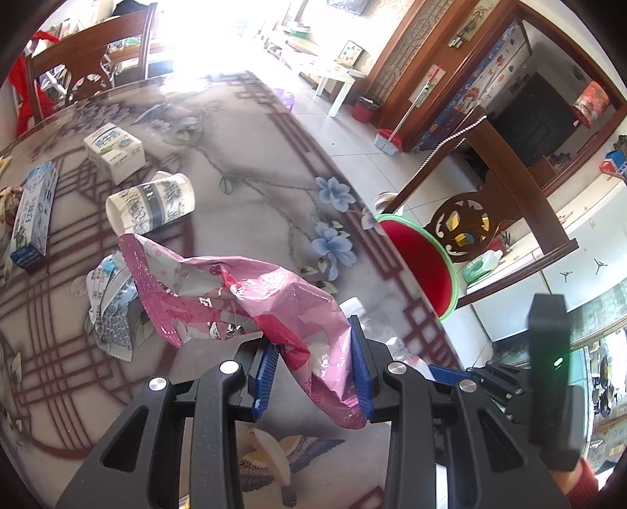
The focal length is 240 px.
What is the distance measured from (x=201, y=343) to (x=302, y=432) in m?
0.123

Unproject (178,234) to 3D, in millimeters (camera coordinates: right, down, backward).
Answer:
(-143, -31, -225)

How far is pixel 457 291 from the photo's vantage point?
1.442 feet

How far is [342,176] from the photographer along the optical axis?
1.157ft

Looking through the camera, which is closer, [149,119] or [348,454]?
[348,454]

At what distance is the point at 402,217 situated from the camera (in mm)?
487

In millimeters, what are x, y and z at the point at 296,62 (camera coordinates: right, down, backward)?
(-136, -1614, -1420)

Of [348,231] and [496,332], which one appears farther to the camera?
[496,332]

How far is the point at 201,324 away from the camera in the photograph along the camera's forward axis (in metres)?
0.103

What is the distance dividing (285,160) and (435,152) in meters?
0.415

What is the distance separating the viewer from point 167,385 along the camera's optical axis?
6.3 cm

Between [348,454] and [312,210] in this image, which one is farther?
[312,210]

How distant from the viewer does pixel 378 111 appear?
6.581 ft

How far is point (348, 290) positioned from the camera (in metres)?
0.265

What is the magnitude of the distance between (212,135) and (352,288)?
300mm

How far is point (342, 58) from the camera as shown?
2019 millimetres

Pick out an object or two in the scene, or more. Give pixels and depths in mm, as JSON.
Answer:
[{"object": "pink wrapper", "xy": [243, 297], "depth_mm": 92}]

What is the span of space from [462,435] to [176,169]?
35.0cm
